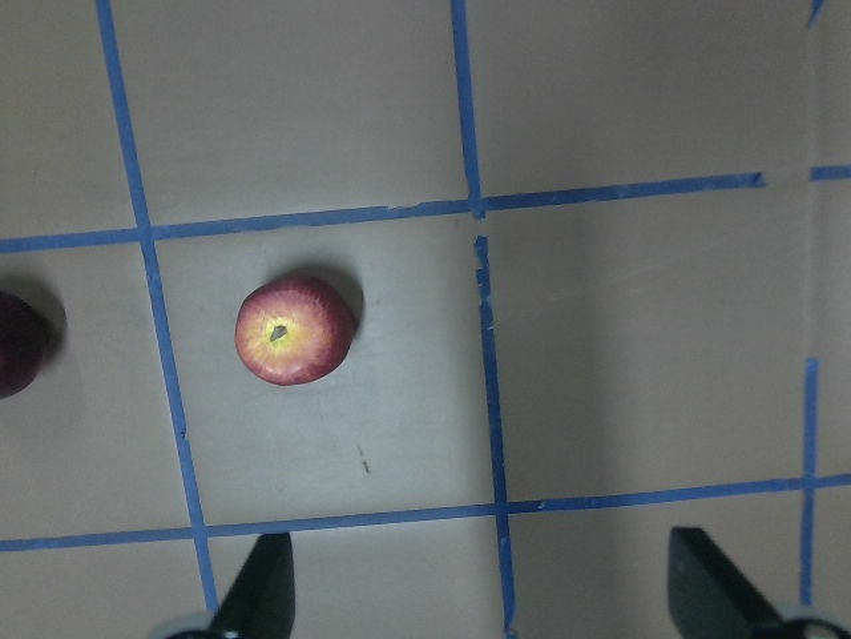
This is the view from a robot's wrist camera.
The breadth of the apple at <294, 333> is about 8 centimeters.
The apple at <294, 333> is at a depth of 40 centimeters.
